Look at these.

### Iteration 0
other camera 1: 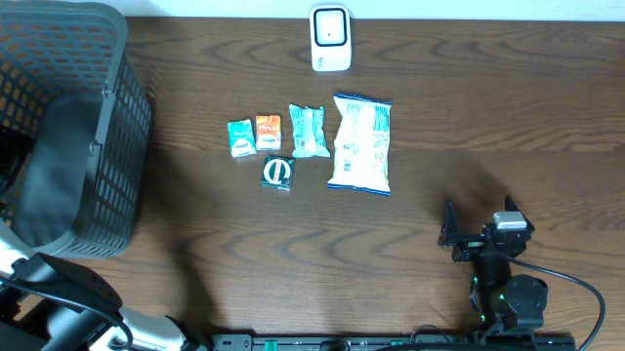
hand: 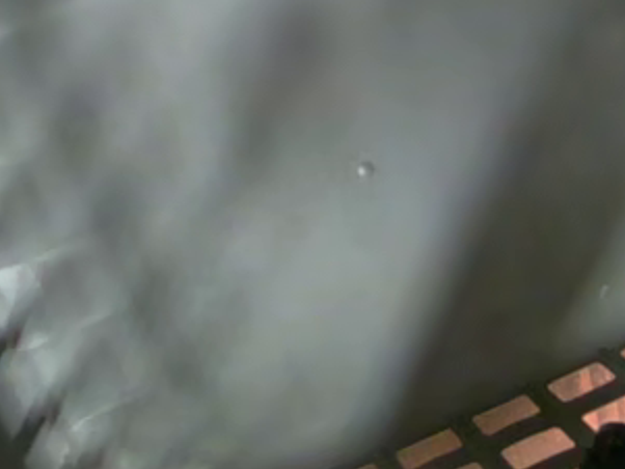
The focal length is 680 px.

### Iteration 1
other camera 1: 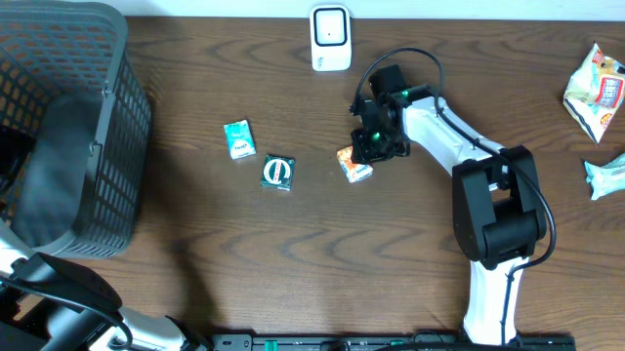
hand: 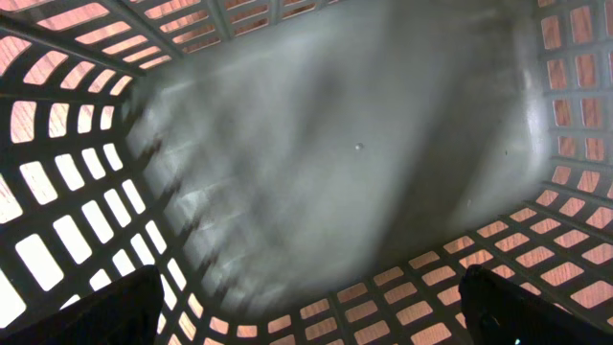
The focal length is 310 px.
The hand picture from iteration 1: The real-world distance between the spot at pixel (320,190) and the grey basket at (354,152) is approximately 4.5cm.

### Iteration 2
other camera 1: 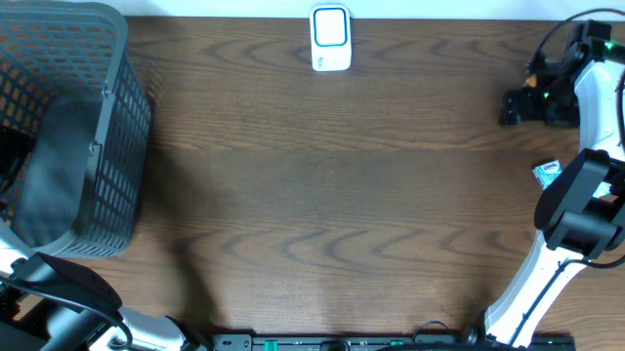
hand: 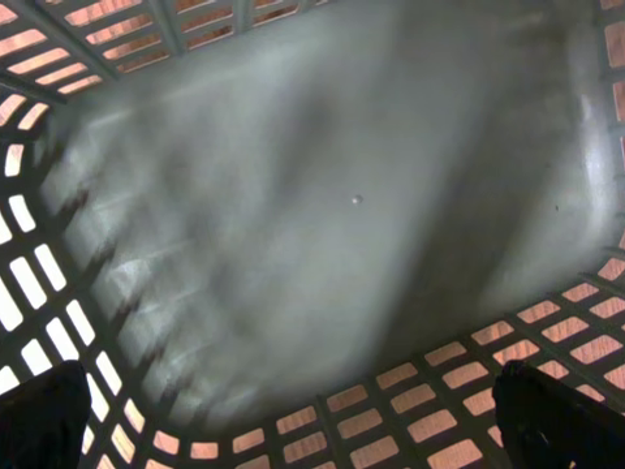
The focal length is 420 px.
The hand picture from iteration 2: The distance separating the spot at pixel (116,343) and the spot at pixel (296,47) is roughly 21.1cm.
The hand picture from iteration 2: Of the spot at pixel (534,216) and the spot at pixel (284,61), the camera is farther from the spot at pixel (534,216).
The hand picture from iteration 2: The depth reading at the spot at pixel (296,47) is 24.9cm.
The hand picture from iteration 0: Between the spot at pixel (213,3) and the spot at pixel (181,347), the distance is 13.8cm.
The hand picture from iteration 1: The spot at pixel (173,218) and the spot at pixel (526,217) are 32.6cm apart.
